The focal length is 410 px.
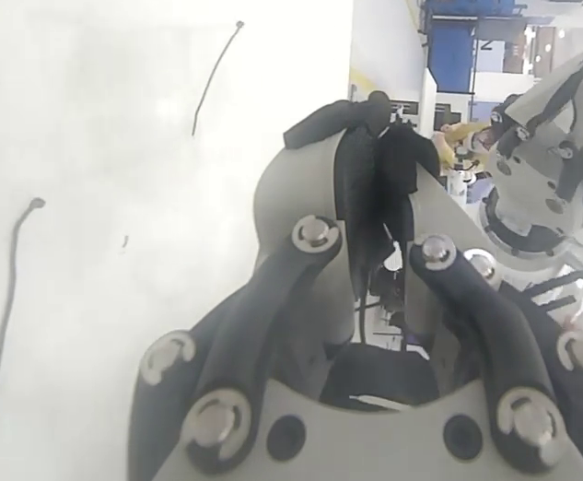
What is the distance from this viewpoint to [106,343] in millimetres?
315

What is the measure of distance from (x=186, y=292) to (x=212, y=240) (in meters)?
0.05

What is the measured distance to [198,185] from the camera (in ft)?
1.21

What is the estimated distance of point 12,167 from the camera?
23.0cm

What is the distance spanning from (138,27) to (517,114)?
246 mm

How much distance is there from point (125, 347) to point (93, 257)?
7.5 cm

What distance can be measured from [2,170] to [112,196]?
0.222 ft

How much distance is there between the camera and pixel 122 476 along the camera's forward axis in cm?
35.5

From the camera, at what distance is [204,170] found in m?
0.37

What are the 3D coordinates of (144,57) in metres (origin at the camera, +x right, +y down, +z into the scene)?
(-0.096, -0.126, 0.284)

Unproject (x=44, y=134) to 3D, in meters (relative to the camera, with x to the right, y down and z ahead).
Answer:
(-0.123, -0.059, 0.239)

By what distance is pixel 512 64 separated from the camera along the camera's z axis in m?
5.55

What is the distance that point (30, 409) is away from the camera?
27.6 cm

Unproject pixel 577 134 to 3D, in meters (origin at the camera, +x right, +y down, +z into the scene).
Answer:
(0.142, -0.051, 0.173)

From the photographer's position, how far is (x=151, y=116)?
0.30 metres

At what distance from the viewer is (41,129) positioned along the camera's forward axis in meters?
0.24

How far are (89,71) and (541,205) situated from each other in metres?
0.28
